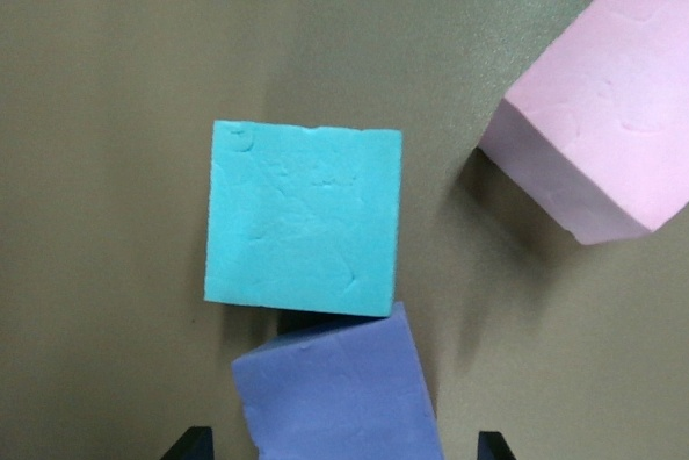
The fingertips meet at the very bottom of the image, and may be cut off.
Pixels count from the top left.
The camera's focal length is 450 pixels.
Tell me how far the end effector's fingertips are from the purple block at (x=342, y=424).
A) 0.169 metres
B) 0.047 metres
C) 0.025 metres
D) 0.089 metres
C
